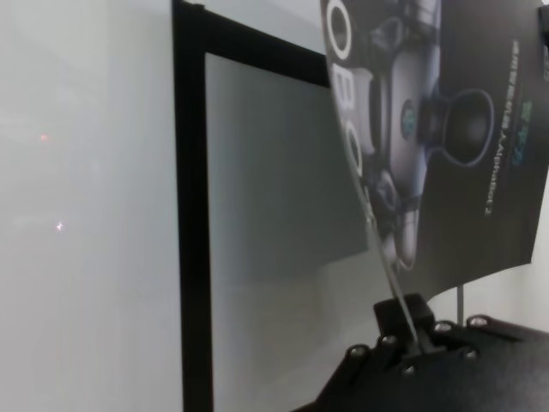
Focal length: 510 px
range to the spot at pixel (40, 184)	15.9 centimeters.
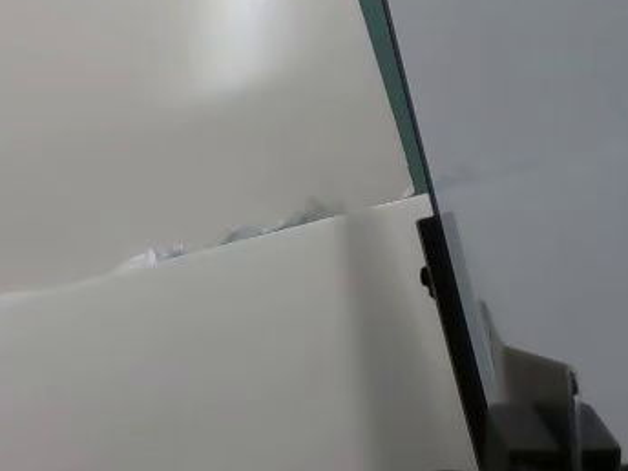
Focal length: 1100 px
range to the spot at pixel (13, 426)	110.2 centimeters.
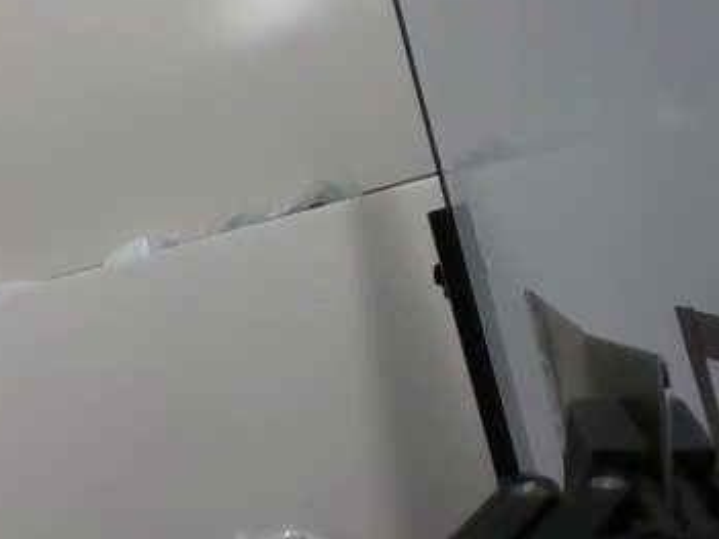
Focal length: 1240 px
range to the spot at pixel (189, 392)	110.8 centimeters.
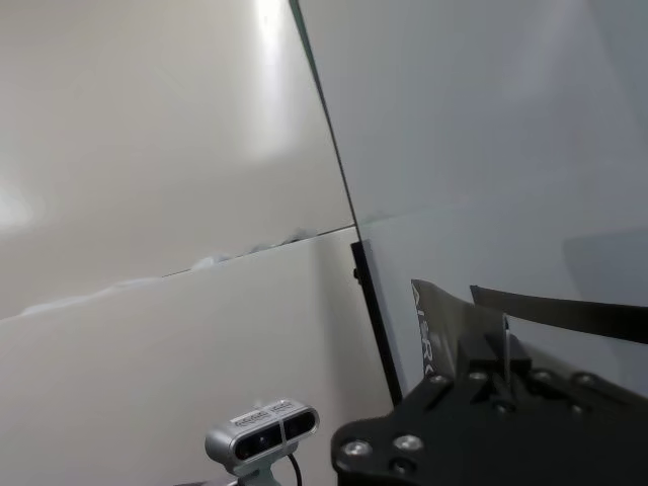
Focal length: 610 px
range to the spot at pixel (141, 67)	137.2 centimeters.
